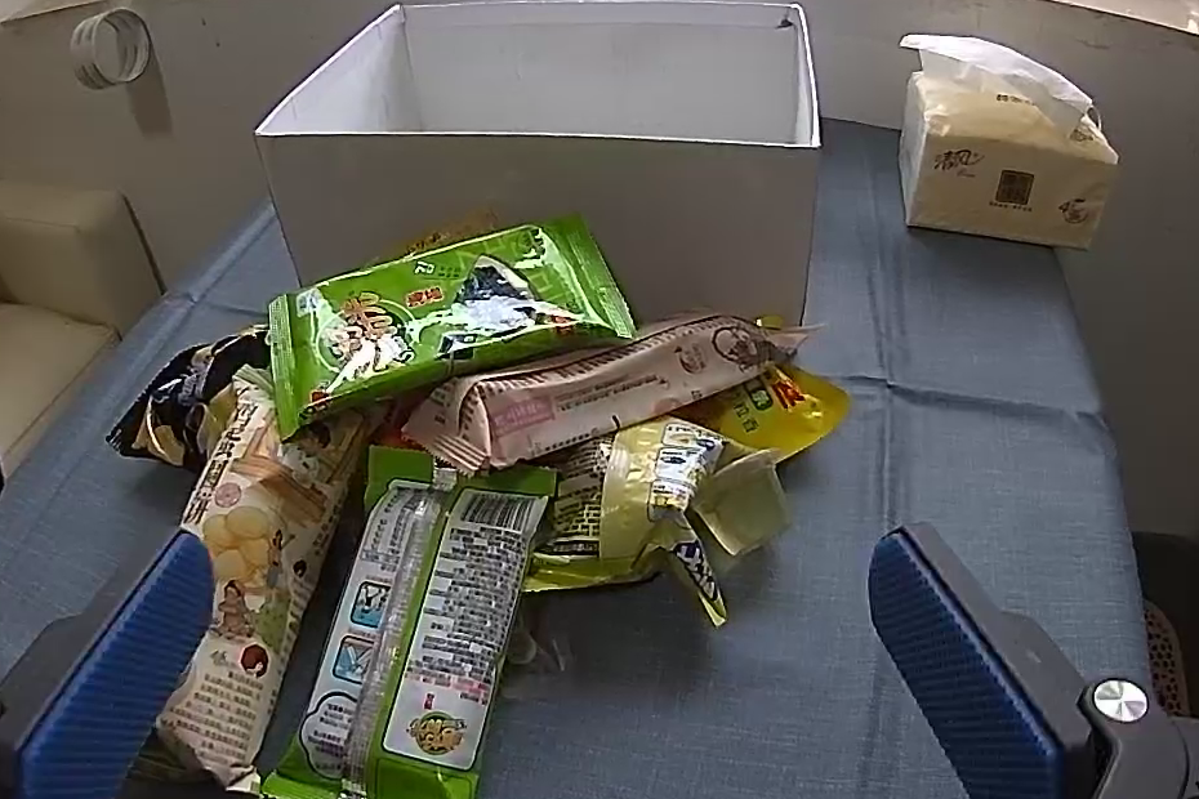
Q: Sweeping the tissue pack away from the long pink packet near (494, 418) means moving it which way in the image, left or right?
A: right
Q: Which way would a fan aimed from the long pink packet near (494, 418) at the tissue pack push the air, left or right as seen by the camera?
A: right
